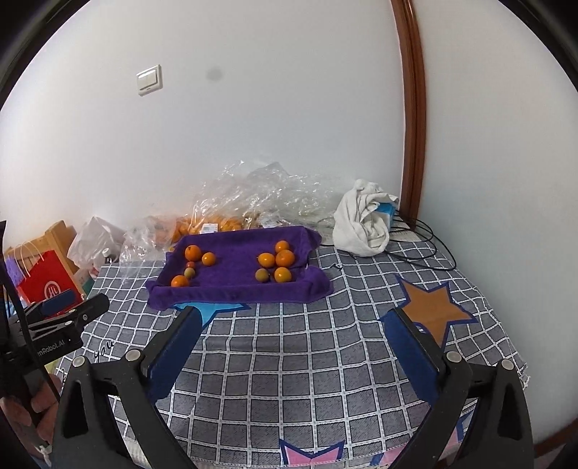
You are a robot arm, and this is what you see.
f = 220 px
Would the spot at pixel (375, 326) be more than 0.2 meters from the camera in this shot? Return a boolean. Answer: True
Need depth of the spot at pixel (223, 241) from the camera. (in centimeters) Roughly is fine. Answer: Approximately 56 centimeters
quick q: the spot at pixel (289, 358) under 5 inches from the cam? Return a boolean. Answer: False
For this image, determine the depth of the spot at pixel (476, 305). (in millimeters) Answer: Approximately 320 millimeters
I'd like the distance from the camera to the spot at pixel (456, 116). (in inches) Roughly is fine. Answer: Approximately 15 inches
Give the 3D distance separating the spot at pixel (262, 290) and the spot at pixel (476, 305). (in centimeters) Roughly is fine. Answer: Approximately 43 centimeters
